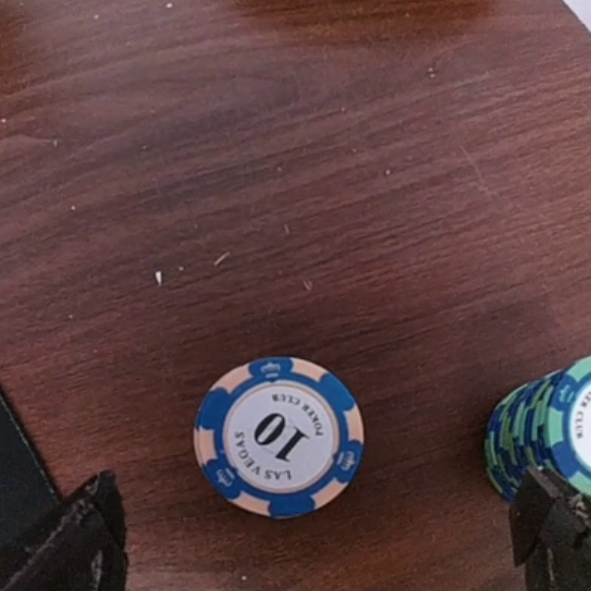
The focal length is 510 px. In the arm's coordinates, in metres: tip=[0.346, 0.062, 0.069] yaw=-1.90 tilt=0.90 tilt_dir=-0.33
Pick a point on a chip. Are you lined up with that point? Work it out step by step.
Chip: at (280, 433)
Spot straight below the gripper: (323, 504)
Offset right in the picture ~ -0.010 m
Offset up in the picture ~ 0.018 m
Picture right, in the arm's axes = (cos(yaw), sin(yaw)) = (cos(-1.90), sin(-1.90)) = (-0.323, -0.946)
Picture up, in the arm's axes = (-sin(yaw), cos(yaw)) = (0.946, -0.323)
Move = offset right * picture right + offset up * picture up = -0.010 * (-0.323, -0.946) + 0.018 * (0.946, -0.323) = (0.020, 0.004) m
Target = tip + move = (0.346, 0.062) + (0.020, 0.004) = (0.366, 0.066) m
Distance to move = sqrt(0.020**2 + 0.004**2) = 0.02040 m
Lined up (within 0.02 m)? 0.02040 >= 0.02, so no
